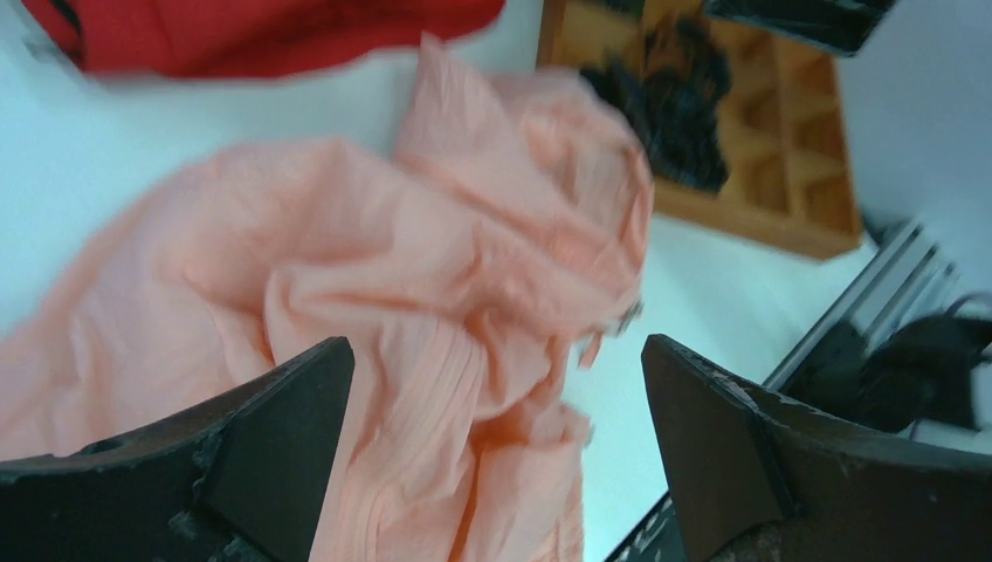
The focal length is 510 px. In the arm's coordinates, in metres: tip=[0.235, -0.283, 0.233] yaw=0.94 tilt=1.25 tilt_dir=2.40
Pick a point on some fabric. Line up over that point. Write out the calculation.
Fabric: pixel (453, 254)
Going straight down, the gripper lands at: (420, 401)
Gap right in the picture ~ 0.018 m
Gap up in the picture ~ 0.095 m
Picture right, in the arm's axes = (cos(yaw), sin(yaw)) = (cos(0.94), sin(0.94)) = (0.590, 0.808)
Picture up, in the arm's axes = (-sin(yaw), cos(yaw)) = (-0.808, 0.590)
Move = gap right * picture right + gap up * picture up = 0.018 * (0.590, 0.808) + 0.095 * (-0.808, 0.590) = (-0.066, 0.071) m
Target = tip + move = (0.235, -0.283) + (-0.066, 0.071) = (0.169, -0.212) m
Length of the move = sqrt((-0.066)**2 + 0.071**2) = 0.097 m
Lined up before moving (within 0.02 m)? 0.097 >= 0.02, so no
